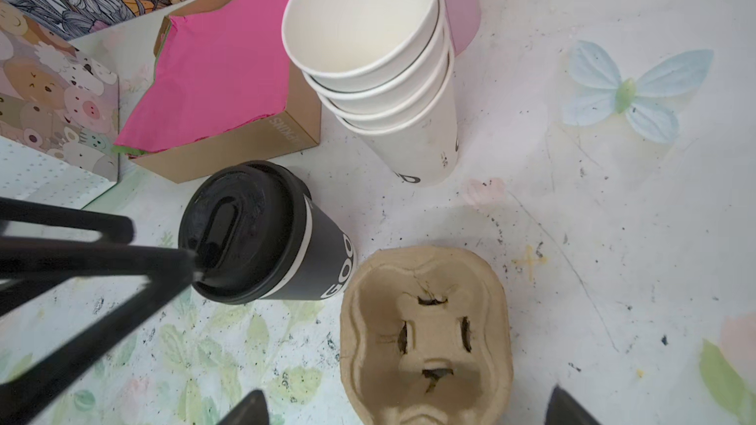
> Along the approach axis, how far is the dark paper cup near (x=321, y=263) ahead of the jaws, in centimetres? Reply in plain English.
Counting only the direction the gripper points, the dark paper cup near (x=321, y=263) is ahead of the jaw tips by 13.5 centimetres.
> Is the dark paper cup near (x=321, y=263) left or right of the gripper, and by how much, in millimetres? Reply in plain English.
The lateral move that lines the hand up with the dark paper cup near (x=321, y=263) is 63 millimetres to the left.
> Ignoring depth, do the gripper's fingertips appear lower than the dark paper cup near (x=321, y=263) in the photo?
Yes.
